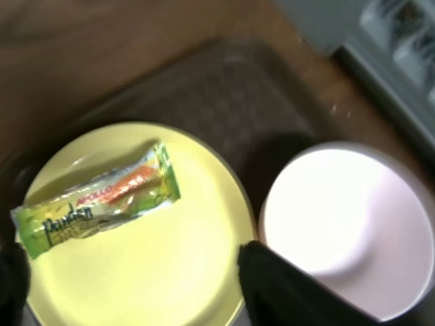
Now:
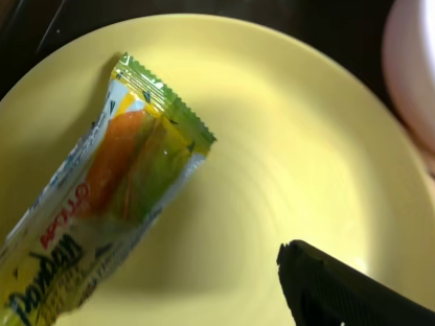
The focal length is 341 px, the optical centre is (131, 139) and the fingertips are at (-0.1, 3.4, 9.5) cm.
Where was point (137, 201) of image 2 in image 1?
[132, 207]
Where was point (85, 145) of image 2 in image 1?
[123, 170]
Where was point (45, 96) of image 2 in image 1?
[117, 139]
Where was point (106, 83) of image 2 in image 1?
[146, 148]
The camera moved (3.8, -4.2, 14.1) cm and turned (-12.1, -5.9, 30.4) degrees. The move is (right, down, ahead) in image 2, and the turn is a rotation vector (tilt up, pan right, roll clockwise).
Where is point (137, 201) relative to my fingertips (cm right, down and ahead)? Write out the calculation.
In image 1: (132, 207)
Lens distortion: small
With the camera's turn undone = (132, 207) rotated by (12.1, 5.9, -30.4) degrees = (181, 119)
Shift in y = 119 - 201 = -82 px
Pixels from centre = 119 - 139 = -20 px
Depth = (focal length * move down - pixels from centre * move ahead) / shift = (341 * (-4.2) - (-20) * 14.1) / (-82) = (-1432.2 - (-282)) / (-82) = -1150.2 / (-82) = 14.0 cm
Right of the camera = (x - centre x) * depth / focal length = (137 - 131) * 14.0 / 341 = 0.2 cm
Down from the camera = (y - centre y) * depth / focal length = (201 - 139) * 14.0 / 341 = 2.5 cm
From the fingertips = (right, down, depth) - fingertips = (0.2, 2.5, 14.0) - (-0.1, 3.4, 9.5) = (0.3, -0.9, 4.5) cm
Between the fingers? no
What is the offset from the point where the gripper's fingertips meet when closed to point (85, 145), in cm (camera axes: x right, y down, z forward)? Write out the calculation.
In image 1: (123, 170)
Lens distortion: small
With the camera's turn undone = (123, 170) rotated by (12.1, 5.9, -30.4) degrees = (155, 92)
Shift in x = 155 - 85 = 70 px
Pixels from centre = 155 - 131 = 24 px
Depth = (focal length * move right - pixels from centre * move ahead) / shift = (341 * 3.8 - 24 * 14.1) / 70 = (1295.8 - 338.4) / 70 = 957.4 / 70 = 13.7 cm
Right of the camera = (x - centre x) * depth / focal length = (85 - 131) * 13.7 / 341 = -1.8 cm
Down from the camera = (y - centre y) * depth / focal length = (145 - 139) * 13.7 / 341 = 0.2 cm
From the fingertips = (right, down, depth) - fingertips = (-1.8, 0.2, 13.7) - (-0.1, 3.4, 9.5) = (-1.7, -3.2, 4.2) cm
Between the fingers? no
